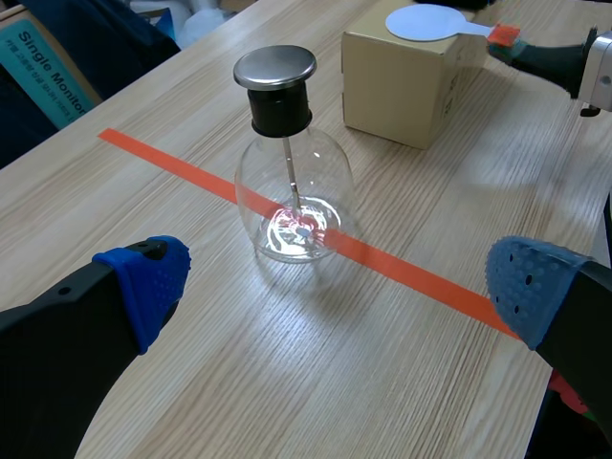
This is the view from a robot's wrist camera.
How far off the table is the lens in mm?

approx. 265 mm

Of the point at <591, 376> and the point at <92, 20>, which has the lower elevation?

the point at <92, 20>

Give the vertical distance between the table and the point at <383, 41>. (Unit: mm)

approx. 100 mm

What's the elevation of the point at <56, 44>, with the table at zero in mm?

approx. 61 mm

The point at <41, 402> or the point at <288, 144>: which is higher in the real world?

the point at <41, 402>

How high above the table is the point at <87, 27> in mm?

approx. 64 mm

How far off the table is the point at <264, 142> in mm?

approx. 106 mm

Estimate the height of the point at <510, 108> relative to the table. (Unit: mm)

approx. 0 mm

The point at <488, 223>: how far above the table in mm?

approx. 0 mm

